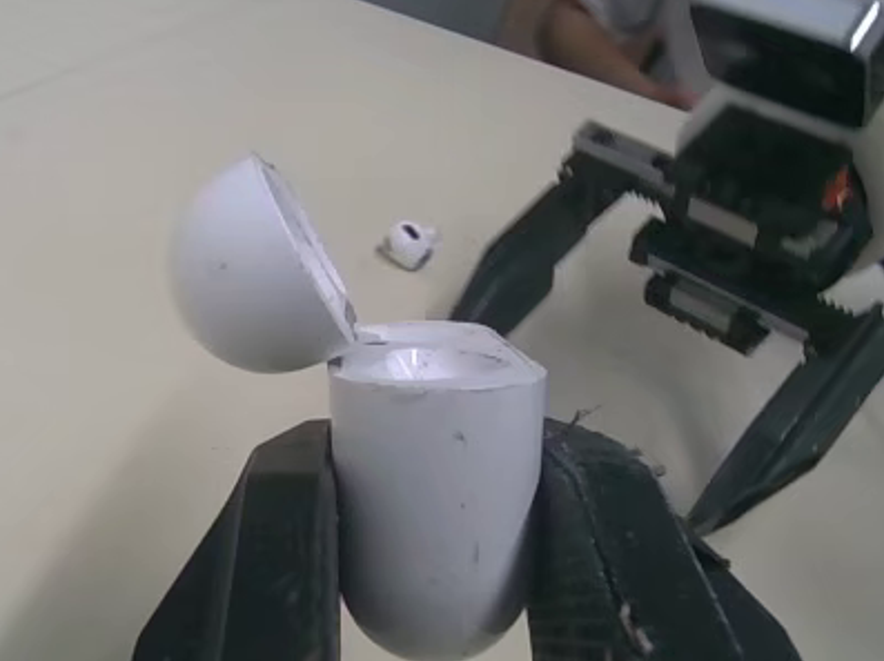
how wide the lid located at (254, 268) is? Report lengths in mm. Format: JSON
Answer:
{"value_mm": 15}
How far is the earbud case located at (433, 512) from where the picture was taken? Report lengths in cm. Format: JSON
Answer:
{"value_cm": 7.5}
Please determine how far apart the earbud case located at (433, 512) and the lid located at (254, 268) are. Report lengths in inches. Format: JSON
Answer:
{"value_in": 1.1}
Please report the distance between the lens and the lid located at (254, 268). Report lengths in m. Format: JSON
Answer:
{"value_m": 0.081}
